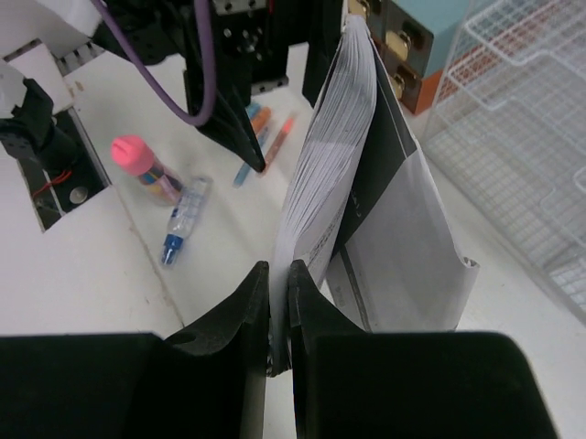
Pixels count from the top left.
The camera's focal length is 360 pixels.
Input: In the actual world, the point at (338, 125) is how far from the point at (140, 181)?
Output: ~36.9 cm
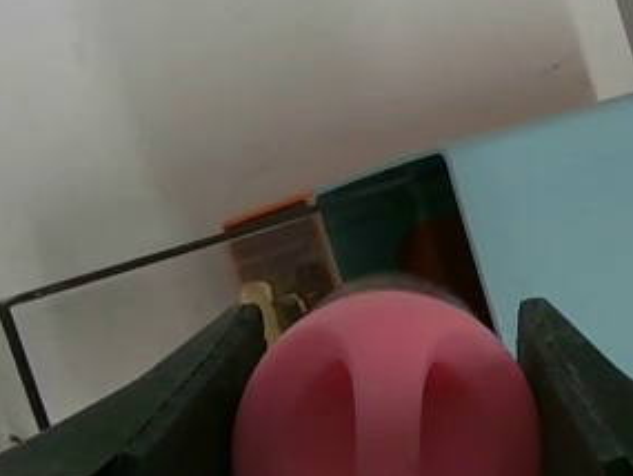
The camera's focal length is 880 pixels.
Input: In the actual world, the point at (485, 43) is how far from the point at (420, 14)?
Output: ~3.8 cm
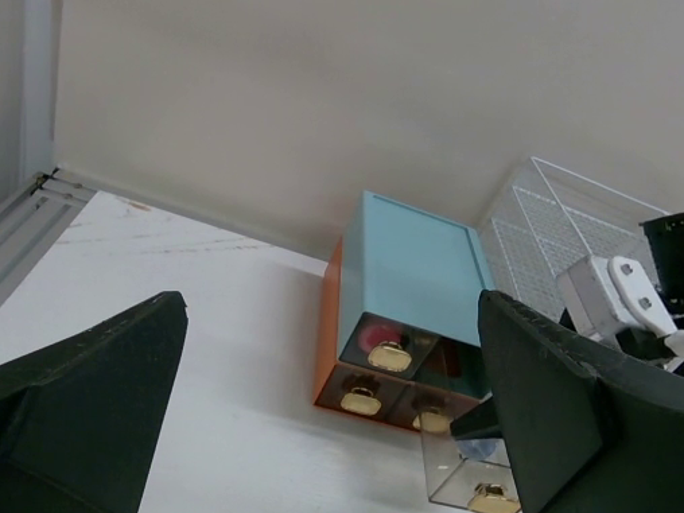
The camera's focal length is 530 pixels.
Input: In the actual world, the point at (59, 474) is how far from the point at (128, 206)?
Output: ~67.0 cm
